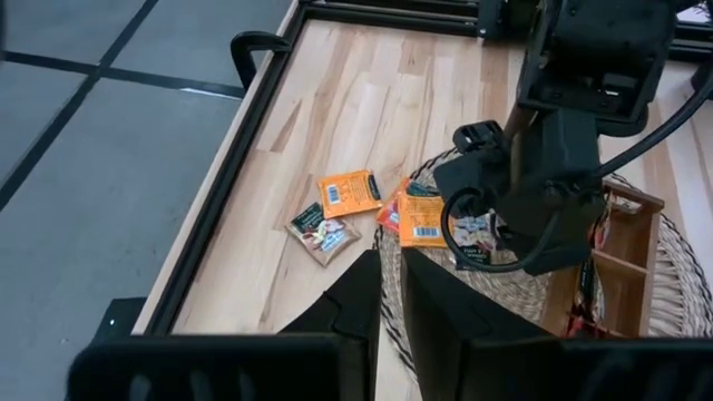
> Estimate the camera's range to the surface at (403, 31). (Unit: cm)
It's roughly 62.8 centimeters from the lens.
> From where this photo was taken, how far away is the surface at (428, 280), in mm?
About 82 millimeters.
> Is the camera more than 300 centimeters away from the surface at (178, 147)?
No.
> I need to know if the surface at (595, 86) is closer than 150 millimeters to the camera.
No.
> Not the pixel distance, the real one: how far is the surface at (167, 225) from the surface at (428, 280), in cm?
I'd say 152.8 centimeters.
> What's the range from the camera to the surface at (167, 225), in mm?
That's 1405 millimeters.
